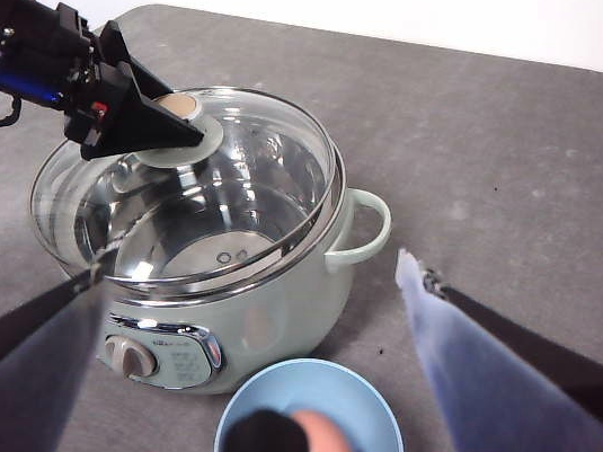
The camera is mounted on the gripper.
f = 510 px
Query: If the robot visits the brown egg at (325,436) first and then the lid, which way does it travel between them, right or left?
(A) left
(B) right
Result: A
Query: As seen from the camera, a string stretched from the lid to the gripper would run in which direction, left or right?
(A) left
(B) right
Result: B
